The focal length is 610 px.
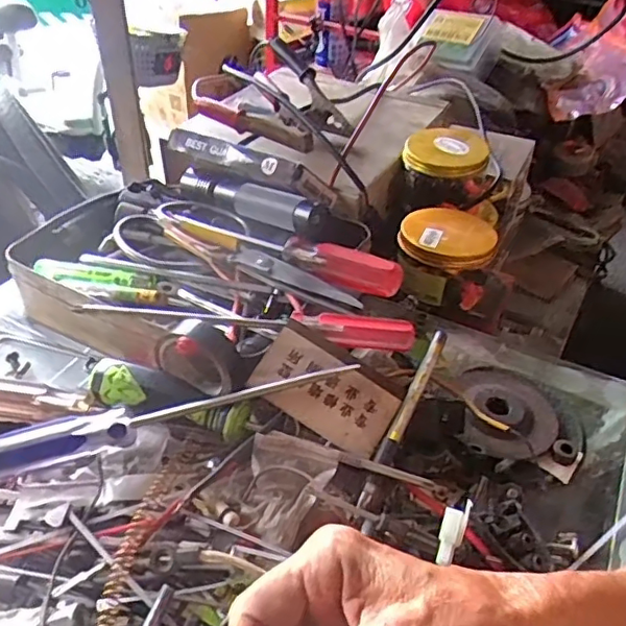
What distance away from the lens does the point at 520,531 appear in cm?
35.7

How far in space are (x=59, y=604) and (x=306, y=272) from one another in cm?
26.3

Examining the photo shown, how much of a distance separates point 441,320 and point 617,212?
525mm

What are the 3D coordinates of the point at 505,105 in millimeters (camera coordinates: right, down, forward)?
(291, -313, 925)

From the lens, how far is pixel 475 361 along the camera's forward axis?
48.1 centimetres

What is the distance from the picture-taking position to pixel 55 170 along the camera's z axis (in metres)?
2.218

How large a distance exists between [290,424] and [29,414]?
0.175 metres

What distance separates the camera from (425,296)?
53.5 cm

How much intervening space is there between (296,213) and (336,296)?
0.267 feet

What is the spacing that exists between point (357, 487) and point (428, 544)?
0.052 m

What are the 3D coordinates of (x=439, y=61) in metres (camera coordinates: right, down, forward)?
(0.188, -0.373, 0.907)

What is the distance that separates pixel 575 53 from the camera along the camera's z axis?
1.045 metres

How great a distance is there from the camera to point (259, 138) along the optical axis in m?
0.598

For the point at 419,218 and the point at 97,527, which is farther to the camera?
the point at 419,218

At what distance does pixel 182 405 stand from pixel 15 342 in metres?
0.191

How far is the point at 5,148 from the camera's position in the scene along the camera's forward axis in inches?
82.72

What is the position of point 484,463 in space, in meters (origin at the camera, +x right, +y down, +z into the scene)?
(0.113, 0.100, 0.405)

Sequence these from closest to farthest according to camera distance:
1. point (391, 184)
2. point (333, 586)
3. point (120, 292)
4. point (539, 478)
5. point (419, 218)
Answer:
point (333, 586) → point (539, 478) → point (120, 292) → point (419, 218) → point (391, 184)

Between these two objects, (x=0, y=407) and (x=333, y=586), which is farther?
(x=0, y=407)

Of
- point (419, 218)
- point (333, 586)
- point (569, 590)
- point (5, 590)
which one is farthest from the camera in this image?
point (419, 218)

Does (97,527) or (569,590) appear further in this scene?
(97,527)

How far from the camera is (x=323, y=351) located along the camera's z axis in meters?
0.392

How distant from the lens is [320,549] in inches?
9.43
